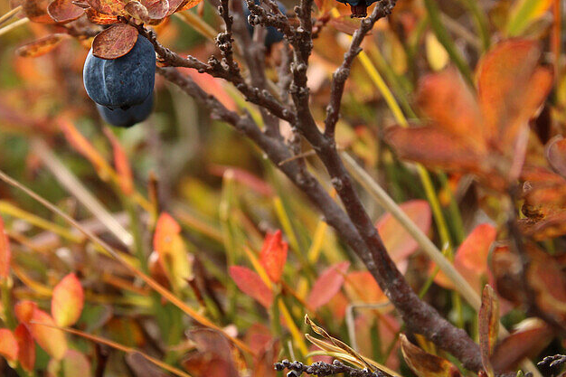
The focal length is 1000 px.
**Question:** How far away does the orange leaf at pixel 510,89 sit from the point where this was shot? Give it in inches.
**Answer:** 3.9

